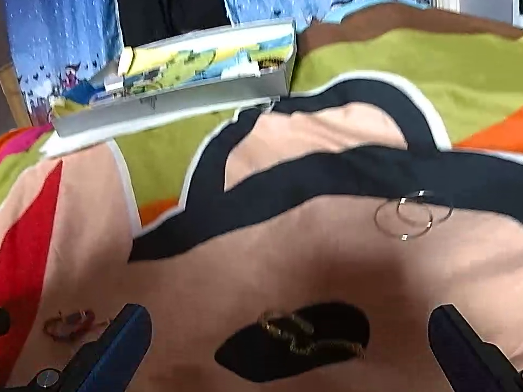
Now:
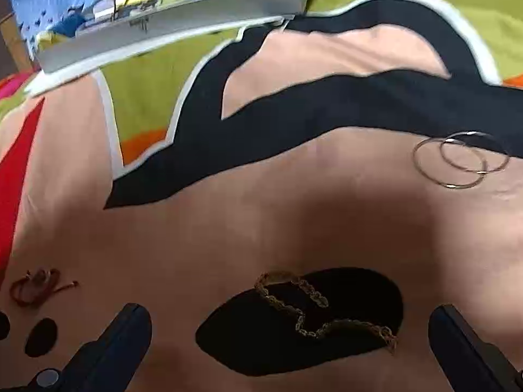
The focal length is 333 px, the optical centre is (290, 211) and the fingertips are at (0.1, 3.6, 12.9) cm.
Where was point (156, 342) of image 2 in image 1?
[183, 361]
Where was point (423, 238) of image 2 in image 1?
[384, 278]
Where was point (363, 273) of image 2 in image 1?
[339, 306]
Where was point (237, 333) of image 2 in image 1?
[246, 353]
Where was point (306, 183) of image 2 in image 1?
[292, 240]
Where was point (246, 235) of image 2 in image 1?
[247, 282]
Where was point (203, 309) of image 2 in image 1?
[219, 337]
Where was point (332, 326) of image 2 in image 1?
[317, 345]
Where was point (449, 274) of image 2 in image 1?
[405, 302]
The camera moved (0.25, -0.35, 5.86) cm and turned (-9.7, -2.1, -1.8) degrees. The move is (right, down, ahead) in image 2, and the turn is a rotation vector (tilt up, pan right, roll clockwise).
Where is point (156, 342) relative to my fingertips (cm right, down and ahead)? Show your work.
Same point in image 1: (183, 361)
Lens distortion: too large to triangulate
Estimated depth ≈ 15.2 cm
Right of the camera ≈ -6.9 cm
Down from the camera ≈ 6.7 cm
Offset = (right, down, depth) − fingertips = (-6.9, 6.7, 15.2) − (0.1, 3.6, 12.9) = (-7.0, 3.1, 2.3) cm
Would the fingertips close on that exact spot? no
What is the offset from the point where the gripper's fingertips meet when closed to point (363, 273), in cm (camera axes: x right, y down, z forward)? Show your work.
Same point in image 1: (339, 306)
Lens distortion: too large to triangulate
Estimated depth ≈ 16.2 cm
Right of the camera ≈ 3.7 cm
Down from the camera ≈ 3.1 cm
Offset = (right, down, depth) − fingertips = (3.7, 3.1, 16.2) − (0.1, 3.6, 12.9) = (3.6, -0.5, 3.3) cm
Would the fingertips close on that exact spot? no
